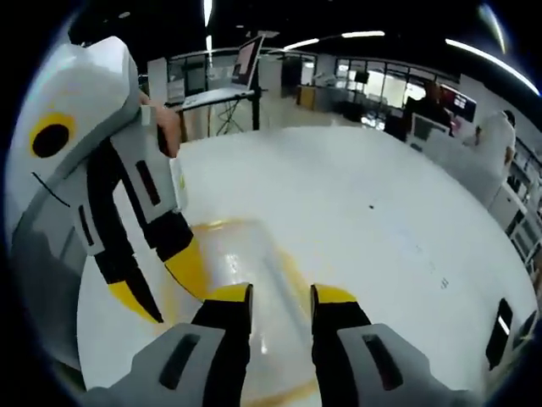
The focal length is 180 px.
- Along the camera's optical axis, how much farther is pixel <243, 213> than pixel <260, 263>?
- Something like 7 cm.
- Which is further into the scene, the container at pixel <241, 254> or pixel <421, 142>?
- Probably pixel <421, 142>.
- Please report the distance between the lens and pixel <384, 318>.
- Roughly 16 cm from the viewpoint.
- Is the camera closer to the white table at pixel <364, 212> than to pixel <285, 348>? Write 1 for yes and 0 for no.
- 0
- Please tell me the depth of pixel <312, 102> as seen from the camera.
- 417 cm from the camera.
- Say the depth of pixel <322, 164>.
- 44 cm or so.
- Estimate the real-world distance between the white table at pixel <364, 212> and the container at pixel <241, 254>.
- Best guess: 23 cm.
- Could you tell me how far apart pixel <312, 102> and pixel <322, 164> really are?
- I'd say 467 cm.
